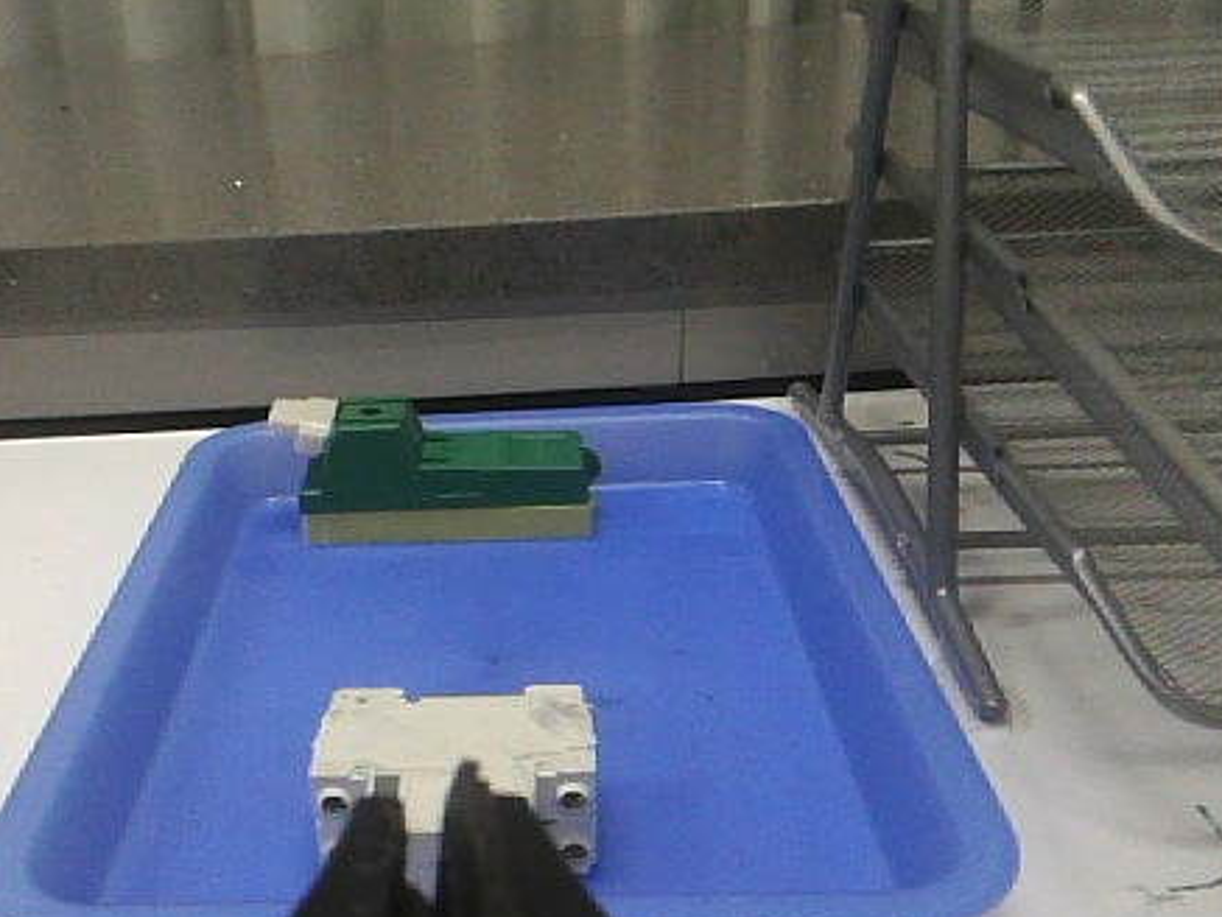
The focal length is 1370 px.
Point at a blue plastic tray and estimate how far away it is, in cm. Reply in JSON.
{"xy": [896, 840], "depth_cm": 36.8}
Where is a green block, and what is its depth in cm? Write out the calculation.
Position in the image: (448, 485)
Edge pixels: (308, 472), (599, 472)
Size in pixels = 599 - 308 = 291 px
Physical size ≈ 11.8 cm
Distance = focal length * physical size / size in pixels = 1370 * 11.8 / 291 = 55.6 cm
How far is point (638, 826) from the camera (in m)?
0.389
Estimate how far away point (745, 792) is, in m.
0.400
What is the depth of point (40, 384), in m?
0.686
